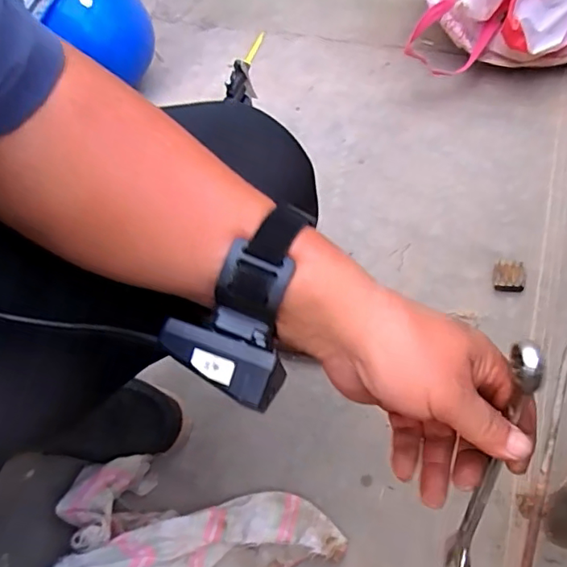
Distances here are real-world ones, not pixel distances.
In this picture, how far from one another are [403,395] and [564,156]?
673 millimetres

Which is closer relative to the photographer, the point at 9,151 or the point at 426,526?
the point at 9,151

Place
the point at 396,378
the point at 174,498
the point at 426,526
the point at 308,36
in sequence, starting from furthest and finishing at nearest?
the point at 308,36 > the point at 174,498 > the point at 426,526 > the point at 396,378

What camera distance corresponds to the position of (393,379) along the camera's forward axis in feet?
0.89

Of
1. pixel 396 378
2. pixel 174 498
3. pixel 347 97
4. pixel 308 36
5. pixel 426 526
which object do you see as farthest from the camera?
pixel 308 36

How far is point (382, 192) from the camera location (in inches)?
30.57

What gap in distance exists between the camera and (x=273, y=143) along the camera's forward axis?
41.3 cm

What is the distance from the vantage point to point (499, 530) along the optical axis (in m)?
0.51

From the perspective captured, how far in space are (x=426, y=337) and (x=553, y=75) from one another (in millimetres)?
798

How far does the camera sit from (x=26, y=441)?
55.1 cm

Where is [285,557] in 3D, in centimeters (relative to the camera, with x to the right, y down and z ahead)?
(0.7, 28.4, 53.6)

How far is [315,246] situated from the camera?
0.29 metres

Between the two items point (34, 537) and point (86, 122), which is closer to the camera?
point (86, 122)

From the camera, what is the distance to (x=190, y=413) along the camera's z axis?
64.6 centimetres

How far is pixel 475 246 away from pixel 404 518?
36.4cm

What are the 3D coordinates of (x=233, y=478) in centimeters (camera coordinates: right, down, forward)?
(-5.0, 22.2, 60.1)

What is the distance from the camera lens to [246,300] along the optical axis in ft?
0.94

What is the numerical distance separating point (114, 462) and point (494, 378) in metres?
0.43

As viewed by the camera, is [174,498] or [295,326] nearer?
[295,326]

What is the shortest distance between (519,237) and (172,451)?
1.715 feet

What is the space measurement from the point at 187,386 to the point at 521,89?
0.71 metres

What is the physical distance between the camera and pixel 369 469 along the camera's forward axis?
1.884 feet

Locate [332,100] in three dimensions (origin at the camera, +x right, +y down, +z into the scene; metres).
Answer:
(0.090, -0.299, 0.883)
